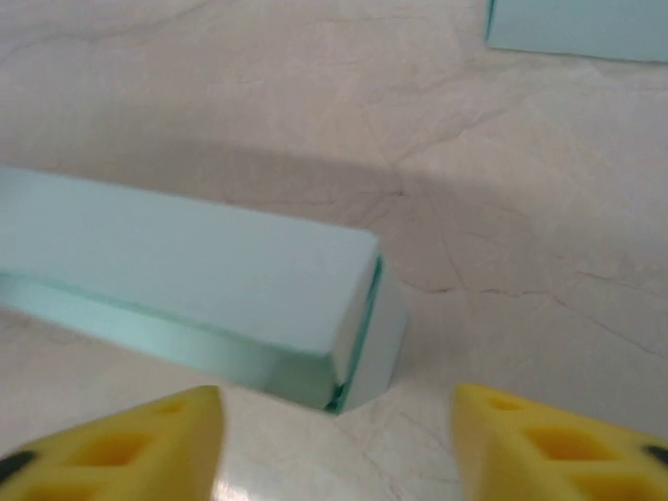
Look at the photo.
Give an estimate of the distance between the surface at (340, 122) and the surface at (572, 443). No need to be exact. 20 centimetres.
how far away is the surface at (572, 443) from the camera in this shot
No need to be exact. 7 centimetres.
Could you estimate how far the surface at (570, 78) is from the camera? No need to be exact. 21 centimetres.
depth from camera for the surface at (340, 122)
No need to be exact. 23 centimetres.
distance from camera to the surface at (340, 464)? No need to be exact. 19 centimetres.
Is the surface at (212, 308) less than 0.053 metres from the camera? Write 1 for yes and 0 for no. 0
